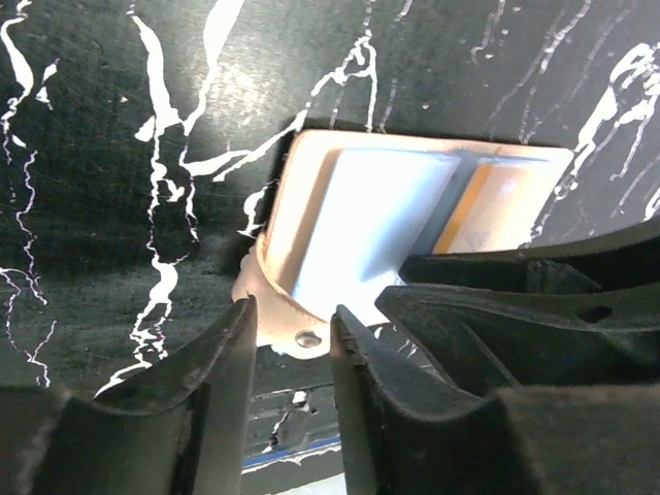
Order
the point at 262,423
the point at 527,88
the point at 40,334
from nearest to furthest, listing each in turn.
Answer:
the point at 40,334
the point at 527,88
the point at 262,423

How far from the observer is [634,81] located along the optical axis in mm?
224

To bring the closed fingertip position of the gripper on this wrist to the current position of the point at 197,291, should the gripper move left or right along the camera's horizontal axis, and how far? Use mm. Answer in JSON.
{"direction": "left", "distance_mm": 38}

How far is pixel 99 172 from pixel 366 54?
3.52 inches

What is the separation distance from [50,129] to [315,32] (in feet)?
0.255

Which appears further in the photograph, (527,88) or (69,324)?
(527,88)

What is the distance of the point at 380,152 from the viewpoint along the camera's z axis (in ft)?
0.525

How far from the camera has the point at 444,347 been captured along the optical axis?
180 mm

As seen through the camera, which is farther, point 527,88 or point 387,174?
point 527,88

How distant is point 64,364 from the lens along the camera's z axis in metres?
0.158

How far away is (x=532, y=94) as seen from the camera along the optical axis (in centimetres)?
19.4

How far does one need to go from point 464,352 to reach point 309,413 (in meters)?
0.136

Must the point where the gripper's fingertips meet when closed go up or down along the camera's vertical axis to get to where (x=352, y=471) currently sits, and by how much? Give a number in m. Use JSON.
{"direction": "down", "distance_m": 0.021}

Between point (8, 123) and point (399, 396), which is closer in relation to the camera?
point (399, 396)

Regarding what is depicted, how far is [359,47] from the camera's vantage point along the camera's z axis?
140 millimetres

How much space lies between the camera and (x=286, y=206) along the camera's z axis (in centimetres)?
15.7

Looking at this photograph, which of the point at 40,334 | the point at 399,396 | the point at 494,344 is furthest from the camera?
the point at 494,344

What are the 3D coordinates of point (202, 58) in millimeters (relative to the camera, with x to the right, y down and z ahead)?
(-35, -51, 119)

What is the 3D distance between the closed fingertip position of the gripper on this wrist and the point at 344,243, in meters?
0.041

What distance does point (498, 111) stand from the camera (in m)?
0.190

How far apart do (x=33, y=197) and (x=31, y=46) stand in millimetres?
40

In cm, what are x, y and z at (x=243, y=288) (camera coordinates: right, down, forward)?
(-3.3, 1.5, 16.7)

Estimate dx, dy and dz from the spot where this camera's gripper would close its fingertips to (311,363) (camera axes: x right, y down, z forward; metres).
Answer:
(0.003, 0.044, 0.093)

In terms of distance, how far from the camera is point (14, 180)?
0.113 meters

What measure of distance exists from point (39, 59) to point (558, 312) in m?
0.164

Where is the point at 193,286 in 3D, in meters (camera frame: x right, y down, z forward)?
(-0.052, 0.015, 0.166)

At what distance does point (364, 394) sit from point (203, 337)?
4.6 cm
